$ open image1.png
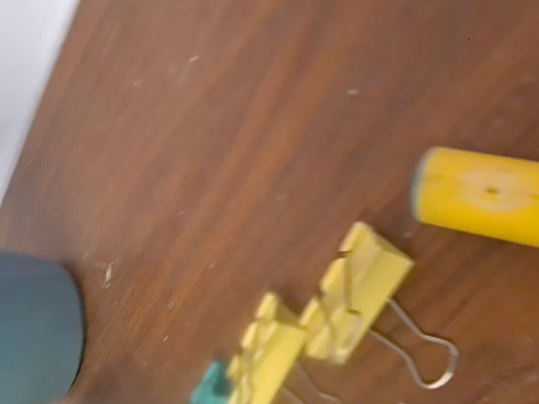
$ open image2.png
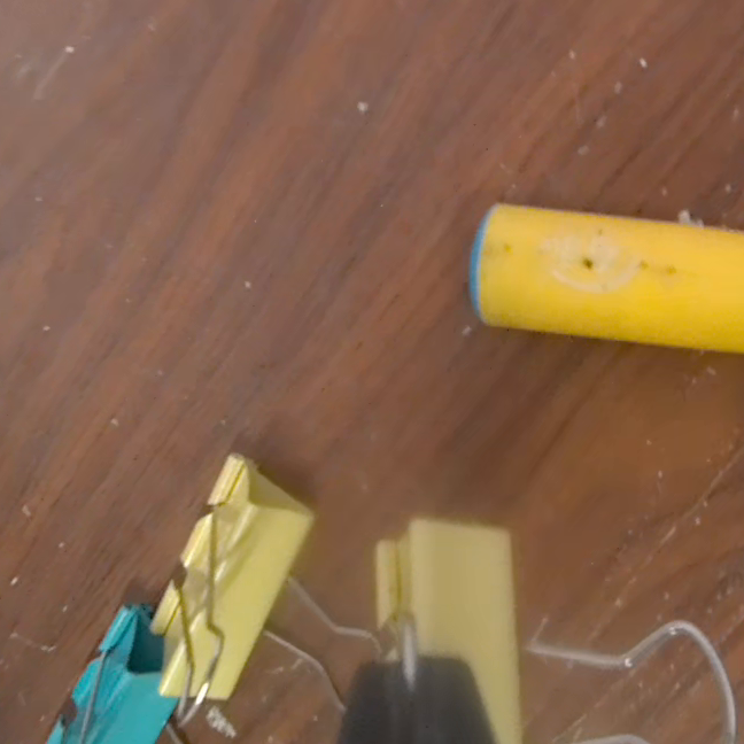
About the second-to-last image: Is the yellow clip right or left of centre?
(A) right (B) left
A
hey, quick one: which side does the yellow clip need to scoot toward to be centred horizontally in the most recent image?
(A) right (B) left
A
